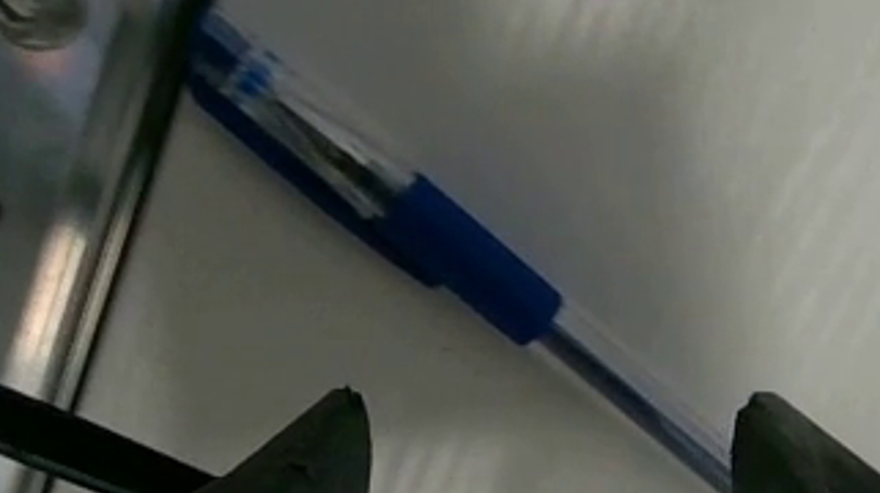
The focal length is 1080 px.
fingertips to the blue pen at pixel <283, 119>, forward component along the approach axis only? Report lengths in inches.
Still 1.5 in.
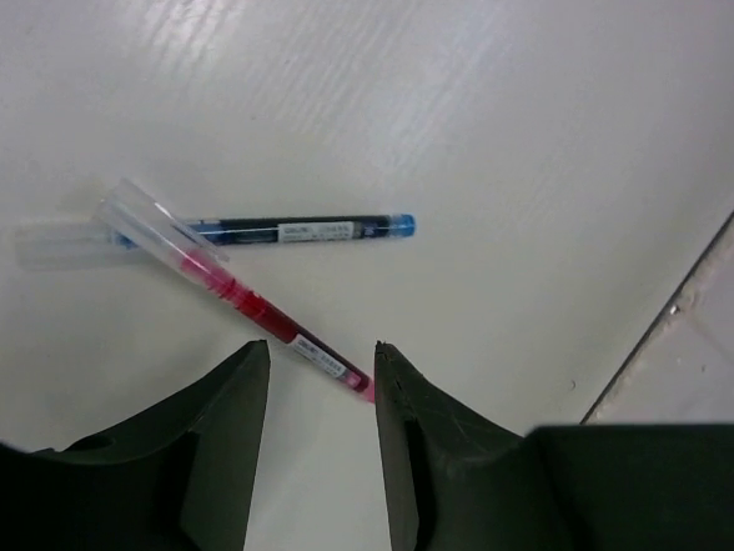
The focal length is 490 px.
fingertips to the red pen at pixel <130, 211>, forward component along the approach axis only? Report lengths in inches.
Still 1.8 in.
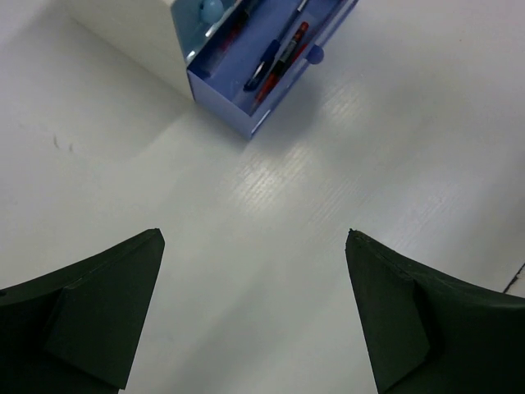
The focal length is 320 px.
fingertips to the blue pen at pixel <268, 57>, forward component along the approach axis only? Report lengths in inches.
Still 10.7 in.
